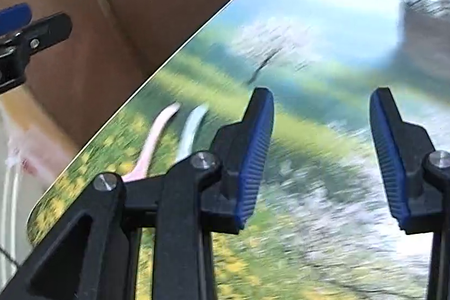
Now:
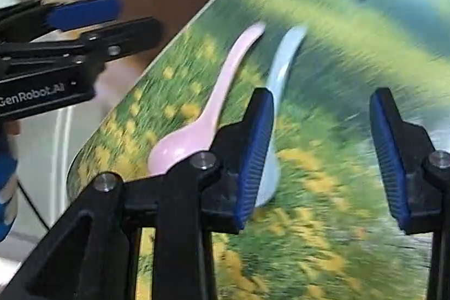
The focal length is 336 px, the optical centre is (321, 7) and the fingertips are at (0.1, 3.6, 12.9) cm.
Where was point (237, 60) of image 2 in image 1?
[159, 130]
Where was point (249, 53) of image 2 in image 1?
[167, 125]
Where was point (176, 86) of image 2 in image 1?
[115, 150]
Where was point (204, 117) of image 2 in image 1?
[136, 172]
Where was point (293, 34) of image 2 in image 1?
[198, 110]
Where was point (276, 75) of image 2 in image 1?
[186, 140]
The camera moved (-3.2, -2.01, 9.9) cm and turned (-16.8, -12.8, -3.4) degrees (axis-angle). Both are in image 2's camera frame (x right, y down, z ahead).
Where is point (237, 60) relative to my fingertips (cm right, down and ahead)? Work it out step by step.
In image 1: (159, 130)
Lens distortion: too large to triangulate
Estimated depth ≈ 24.9 cm
Right of the camera ≈ -6.4 cm
Down from the camera ≈ 4.0 cm
From the fingertips = (right, down, depth) − fingertips = (-6.4, 4.0, 24.9) − (0.1, 3.6, 12.9) = (-6.5, 0.4, 12.0) cm
Between the fingers? no
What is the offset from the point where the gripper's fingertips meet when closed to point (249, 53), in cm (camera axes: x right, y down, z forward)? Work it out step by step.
In image 1: (167, 125)
Lens distortion: too large to triangulate
Estimated depth ≈ 26.3 cm
Right of the camera ≈ -5.8 cm
Down from the camera ≈ 3.7 cm
From the fingertips = (right, down, depth) − fingertips = (-5.8, 3.7, 26.3) − (0.1, 3.6, 12.9) = (-5.9, 0.1, 13.4) cm
Between the fingers? no
